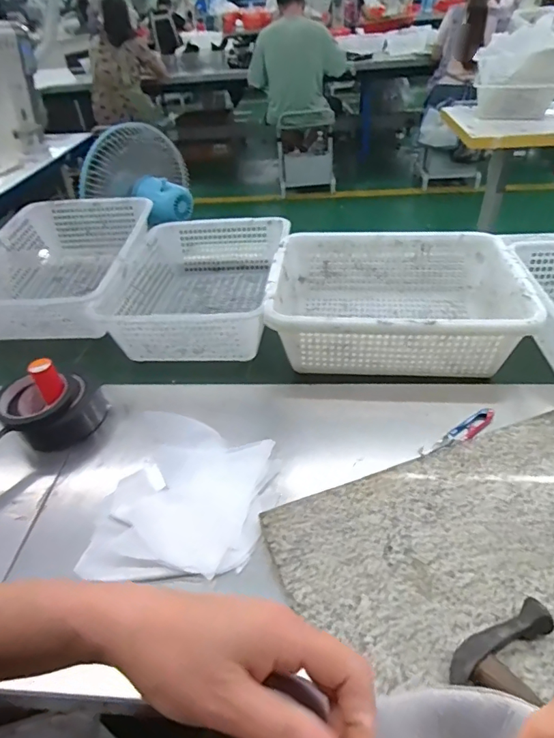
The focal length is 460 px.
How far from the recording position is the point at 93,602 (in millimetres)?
219

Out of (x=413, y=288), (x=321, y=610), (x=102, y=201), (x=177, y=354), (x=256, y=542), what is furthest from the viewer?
(x=102, y=201)

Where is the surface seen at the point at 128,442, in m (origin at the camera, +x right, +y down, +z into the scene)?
(-0.202, 0.100, 0.625)

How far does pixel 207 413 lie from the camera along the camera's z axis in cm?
78.2

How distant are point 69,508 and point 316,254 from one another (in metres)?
0.601

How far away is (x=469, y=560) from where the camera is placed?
45.2 cm

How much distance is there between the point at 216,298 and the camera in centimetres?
97.0

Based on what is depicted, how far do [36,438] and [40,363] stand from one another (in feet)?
0.329

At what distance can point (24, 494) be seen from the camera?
583 millimetres

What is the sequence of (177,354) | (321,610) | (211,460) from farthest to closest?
(177,354), (211,460), (321,610)

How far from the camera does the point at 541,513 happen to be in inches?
19.03

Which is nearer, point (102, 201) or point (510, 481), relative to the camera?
point (510, 481)

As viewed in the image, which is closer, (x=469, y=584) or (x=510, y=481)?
(x=469, y=584)

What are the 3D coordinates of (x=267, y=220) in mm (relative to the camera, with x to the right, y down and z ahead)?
(-19, -313, 969)

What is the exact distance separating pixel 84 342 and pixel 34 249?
1.240 ft

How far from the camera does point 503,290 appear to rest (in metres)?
0.735

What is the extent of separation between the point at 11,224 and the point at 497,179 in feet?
5.911

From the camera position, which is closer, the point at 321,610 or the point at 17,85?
the point at 321,610

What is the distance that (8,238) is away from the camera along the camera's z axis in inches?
39.47

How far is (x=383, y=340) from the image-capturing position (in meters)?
0.668

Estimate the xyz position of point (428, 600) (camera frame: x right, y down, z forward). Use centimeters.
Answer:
(14.1, 21.6, 42.9)

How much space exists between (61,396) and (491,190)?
6.452 ft

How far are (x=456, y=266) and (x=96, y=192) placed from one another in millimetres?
904
